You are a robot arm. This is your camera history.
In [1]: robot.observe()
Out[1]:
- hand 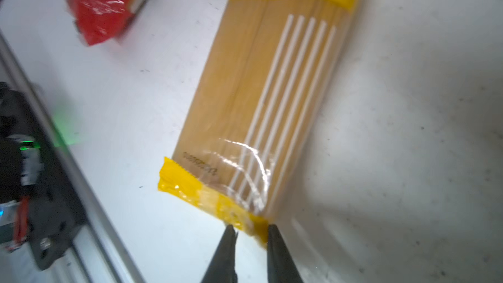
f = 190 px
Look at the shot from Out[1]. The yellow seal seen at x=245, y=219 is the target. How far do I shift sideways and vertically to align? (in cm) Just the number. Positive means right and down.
-0.2, -0.6
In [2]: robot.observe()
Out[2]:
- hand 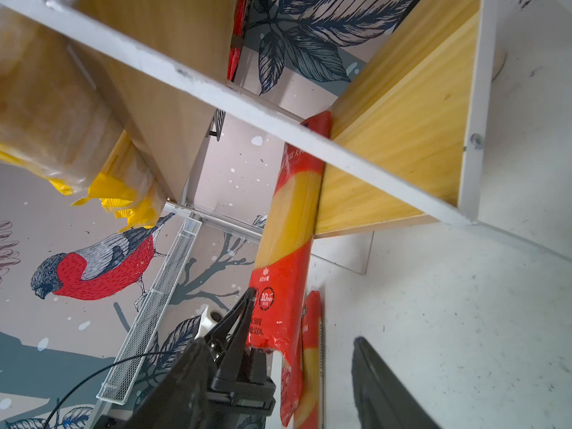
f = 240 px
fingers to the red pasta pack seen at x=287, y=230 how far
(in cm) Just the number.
18.4
